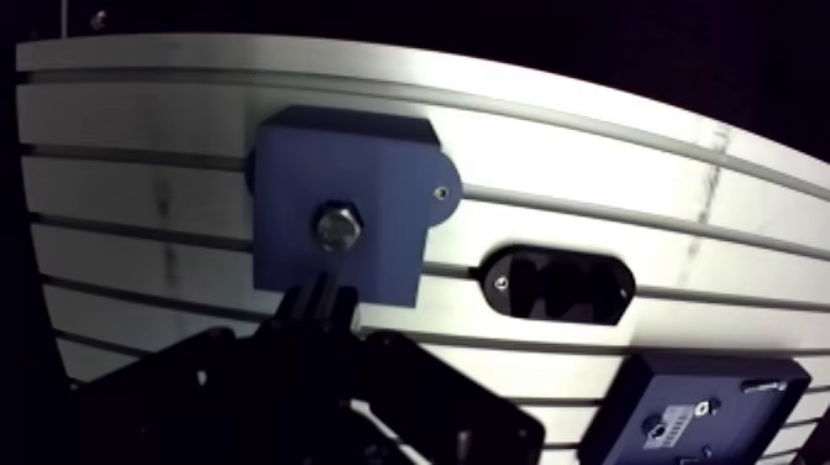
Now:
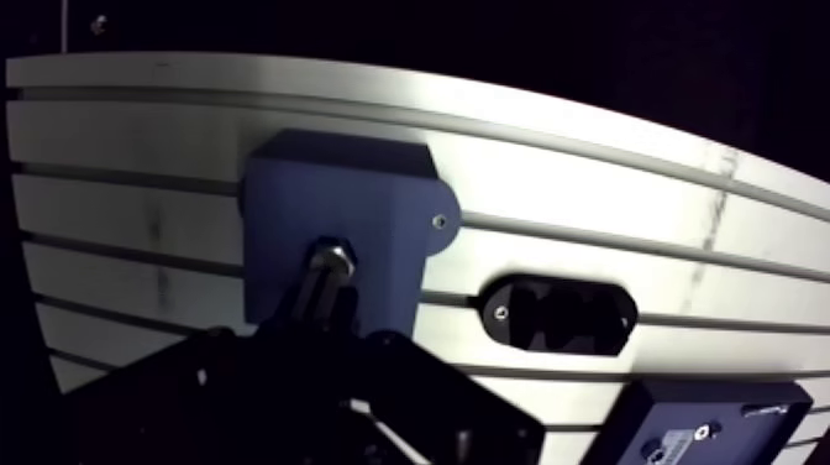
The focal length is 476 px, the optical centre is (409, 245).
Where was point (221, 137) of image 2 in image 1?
[229, 115]
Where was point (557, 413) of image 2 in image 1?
[558, 387]
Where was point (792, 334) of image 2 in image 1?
[789, 311]
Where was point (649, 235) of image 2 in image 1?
[645, 208]
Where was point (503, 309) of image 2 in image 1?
[503, 280]
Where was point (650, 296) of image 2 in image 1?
[647, 269]
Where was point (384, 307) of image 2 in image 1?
[388, 278]
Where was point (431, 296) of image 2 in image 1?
[433, 267]
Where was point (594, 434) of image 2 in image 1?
[595, 409]
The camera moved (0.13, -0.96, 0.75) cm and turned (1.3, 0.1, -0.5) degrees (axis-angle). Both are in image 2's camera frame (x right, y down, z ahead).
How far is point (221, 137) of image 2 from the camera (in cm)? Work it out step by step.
Same point in image 1: (229, 115)
Lens distortion: too large to triangulate
Estimated depth ≈ 23.6 cm
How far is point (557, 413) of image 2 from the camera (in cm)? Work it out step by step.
Same point in image 1: (558, 387)
Lens distortion: too large to triangulate
Estimated depth ≈ 31.6 cm
